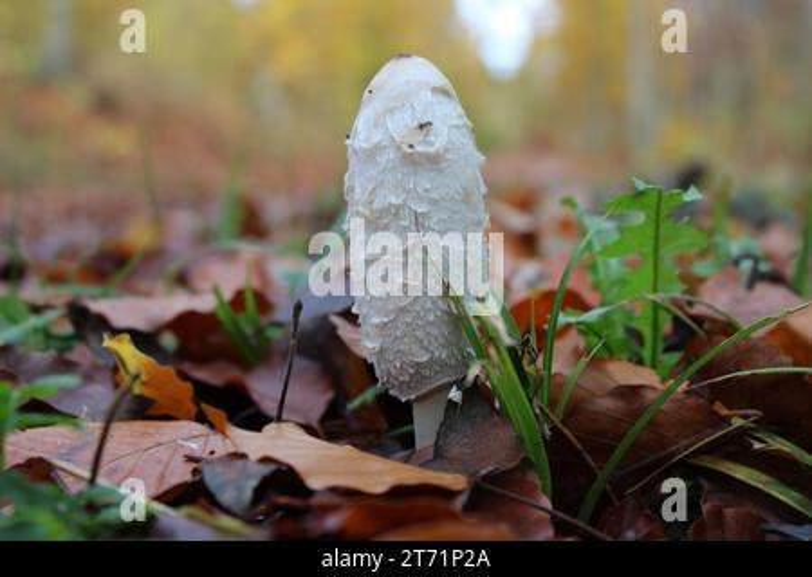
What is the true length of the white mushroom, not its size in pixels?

12.5 centimetres

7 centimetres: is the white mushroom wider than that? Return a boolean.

False

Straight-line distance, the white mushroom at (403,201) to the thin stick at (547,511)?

10.8 centimetres

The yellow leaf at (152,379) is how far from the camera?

47.8 centimetres

